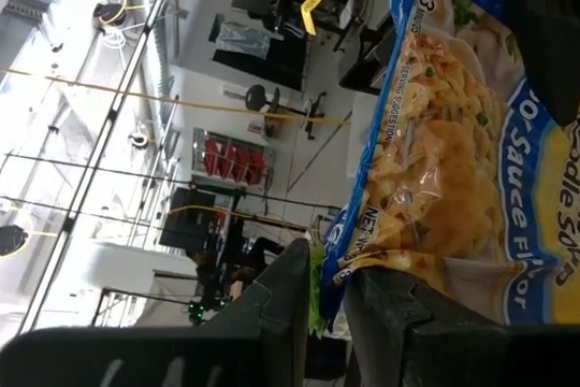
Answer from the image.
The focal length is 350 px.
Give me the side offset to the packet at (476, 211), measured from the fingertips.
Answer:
Right 0.040 m.
